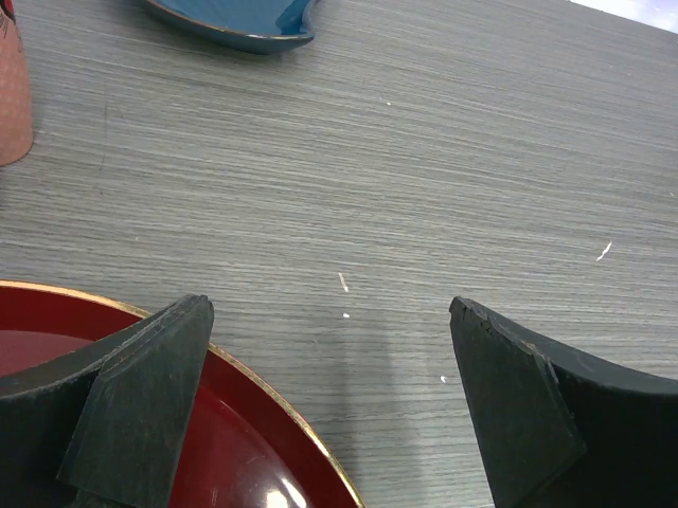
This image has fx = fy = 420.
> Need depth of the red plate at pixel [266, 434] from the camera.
The depth of the red plate at pixel [266, 434] is 0.157 metres.
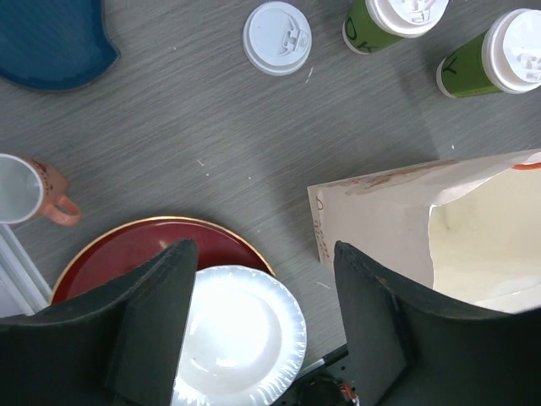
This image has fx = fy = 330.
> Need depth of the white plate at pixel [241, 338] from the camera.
The depth of the white plate at pixel [241, 338] is 0.447 metres.
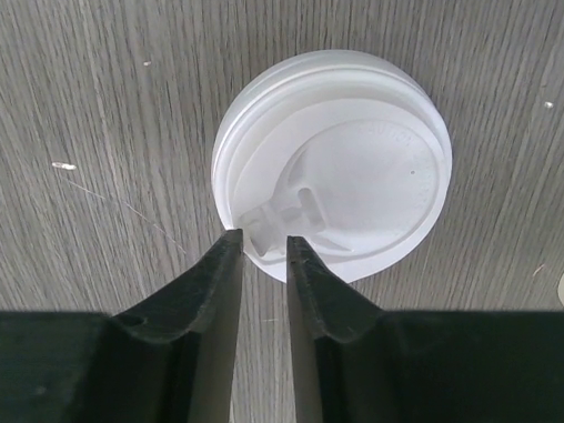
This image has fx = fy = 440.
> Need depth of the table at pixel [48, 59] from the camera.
The depth of the table at pixel [48, 59] is 0.143 metres.
